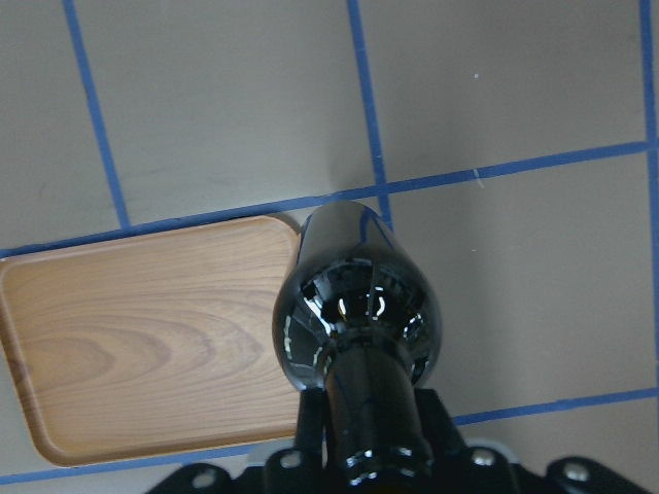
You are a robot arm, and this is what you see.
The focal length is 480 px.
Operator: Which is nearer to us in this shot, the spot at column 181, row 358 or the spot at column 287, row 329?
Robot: spot at column 287, row 329
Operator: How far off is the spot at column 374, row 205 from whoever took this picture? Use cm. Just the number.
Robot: 43.7
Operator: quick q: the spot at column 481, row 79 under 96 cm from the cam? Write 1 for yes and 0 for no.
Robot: 1
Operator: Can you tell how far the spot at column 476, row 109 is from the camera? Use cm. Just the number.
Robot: 41.9
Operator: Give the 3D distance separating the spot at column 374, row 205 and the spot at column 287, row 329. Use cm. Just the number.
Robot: 26.6
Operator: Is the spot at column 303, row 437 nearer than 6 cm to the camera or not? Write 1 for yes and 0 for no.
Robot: 0
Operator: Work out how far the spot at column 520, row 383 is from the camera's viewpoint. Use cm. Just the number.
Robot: 46.6
